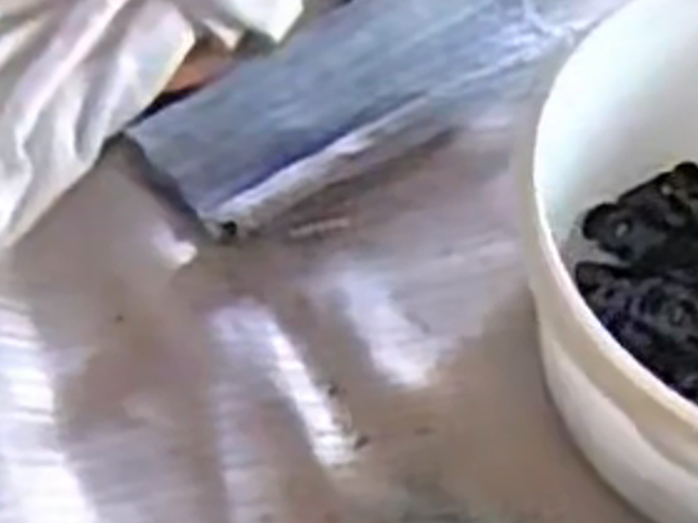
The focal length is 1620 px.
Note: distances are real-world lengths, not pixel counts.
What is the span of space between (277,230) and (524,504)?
0.114 m

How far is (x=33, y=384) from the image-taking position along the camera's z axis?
446 mm

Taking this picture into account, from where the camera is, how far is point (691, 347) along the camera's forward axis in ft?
1.337

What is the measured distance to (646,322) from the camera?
41.7 cm

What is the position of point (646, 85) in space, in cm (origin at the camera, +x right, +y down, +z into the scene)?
(8.3, -4.9, 44.8)

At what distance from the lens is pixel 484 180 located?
49.1 centimetres

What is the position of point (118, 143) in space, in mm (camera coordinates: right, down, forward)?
(-69, -36, 487)

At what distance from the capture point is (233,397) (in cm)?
44.4

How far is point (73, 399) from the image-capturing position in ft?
1.476

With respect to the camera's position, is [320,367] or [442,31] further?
[442,31]

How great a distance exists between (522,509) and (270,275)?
104mm

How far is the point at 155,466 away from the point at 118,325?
4.5 cm

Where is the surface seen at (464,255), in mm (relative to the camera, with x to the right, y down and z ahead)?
(34, -2, 473)

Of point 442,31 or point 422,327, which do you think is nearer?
point 422,327

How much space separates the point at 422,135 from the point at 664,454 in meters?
0.159

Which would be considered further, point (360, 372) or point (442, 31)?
point (442, 31)

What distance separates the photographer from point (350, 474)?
0.430 metres

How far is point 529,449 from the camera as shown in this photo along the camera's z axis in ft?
1.386

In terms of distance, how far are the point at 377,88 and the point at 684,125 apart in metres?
0.096

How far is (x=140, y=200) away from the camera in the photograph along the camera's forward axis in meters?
0.482

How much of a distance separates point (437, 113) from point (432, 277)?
0.055m
